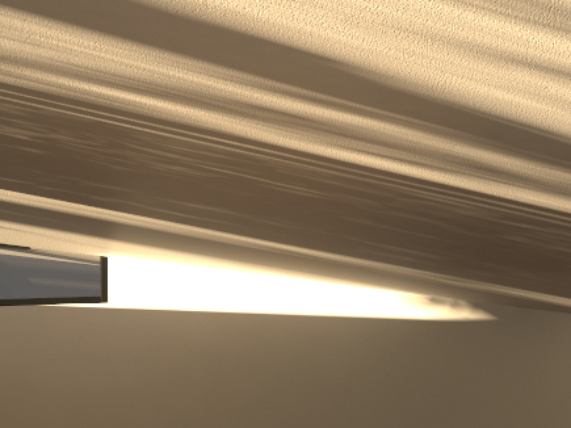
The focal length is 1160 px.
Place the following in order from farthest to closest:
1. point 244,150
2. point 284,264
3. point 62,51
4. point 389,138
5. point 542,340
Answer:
point 542,340 → point 284,264 → point 244,150 → point 389,138 → point 62,51

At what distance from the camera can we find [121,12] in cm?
324

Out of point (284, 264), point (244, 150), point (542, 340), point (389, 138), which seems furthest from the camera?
point (542, 340)

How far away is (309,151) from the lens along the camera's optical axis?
4.39 m

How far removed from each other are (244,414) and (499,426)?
167 cm

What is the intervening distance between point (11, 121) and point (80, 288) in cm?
323

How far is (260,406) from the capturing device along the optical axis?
7.48 m

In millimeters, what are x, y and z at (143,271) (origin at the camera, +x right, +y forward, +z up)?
(-894, 7630, -371)

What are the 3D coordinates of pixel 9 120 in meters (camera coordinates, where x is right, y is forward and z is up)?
(-1.01, 4.56, 0.34)

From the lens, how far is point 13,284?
25.2 feet

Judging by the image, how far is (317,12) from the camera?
302cm

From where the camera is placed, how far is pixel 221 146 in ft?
14.8

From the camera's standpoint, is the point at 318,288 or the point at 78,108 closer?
the point at 78,108

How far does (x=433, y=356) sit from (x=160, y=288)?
5.97 ft

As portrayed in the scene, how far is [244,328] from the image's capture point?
7.58 metres

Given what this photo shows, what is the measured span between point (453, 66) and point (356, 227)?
2502mm

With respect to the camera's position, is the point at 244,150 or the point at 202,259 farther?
the point at 202,259

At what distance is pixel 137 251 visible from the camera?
7337 millimetres

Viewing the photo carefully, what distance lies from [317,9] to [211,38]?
438 mm

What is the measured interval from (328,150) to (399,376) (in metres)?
3.51

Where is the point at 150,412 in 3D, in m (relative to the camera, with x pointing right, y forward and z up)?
(-0.85, 7.46, -1.26)

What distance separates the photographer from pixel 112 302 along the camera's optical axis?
24.9 feet
